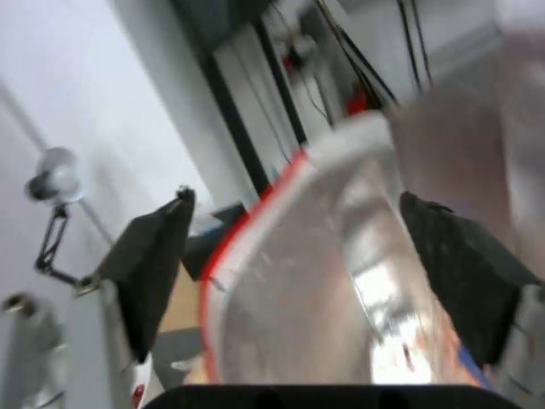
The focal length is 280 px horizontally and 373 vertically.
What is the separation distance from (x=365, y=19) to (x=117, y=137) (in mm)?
1469

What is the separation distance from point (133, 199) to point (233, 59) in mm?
538

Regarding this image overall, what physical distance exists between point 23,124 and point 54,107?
18.3cm

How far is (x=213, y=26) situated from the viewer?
767 mm

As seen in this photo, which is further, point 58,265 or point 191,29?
point 58,265

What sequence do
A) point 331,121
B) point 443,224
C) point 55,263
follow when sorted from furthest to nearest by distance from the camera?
1. point 331,121
2. point 55,263
3. point 443,224

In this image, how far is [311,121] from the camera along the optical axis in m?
1.715

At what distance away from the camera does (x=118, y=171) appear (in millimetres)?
945

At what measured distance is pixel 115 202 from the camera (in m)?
1.024

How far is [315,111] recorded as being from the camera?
5.781 ft

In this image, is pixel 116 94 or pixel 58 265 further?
pixel 58 265

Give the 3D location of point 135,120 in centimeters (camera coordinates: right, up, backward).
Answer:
(-41.7, 19.1, -82.9)

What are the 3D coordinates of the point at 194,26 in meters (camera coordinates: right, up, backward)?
(-0.216, 0.367, -0.750)

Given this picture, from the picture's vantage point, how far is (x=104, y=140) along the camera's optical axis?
90.2 cm

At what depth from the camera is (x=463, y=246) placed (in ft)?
0.299

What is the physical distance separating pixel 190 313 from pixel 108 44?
604 millimetres

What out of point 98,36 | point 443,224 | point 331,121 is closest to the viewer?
point 443,224

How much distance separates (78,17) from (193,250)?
0.567 metres

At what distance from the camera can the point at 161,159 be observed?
34.07 inches

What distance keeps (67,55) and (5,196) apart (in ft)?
1.620

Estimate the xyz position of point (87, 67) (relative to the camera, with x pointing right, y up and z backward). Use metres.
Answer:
(-0.540, 0.300, -0.794)

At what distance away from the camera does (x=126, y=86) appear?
78.1 cm

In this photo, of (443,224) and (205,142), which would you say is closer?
(443,224)
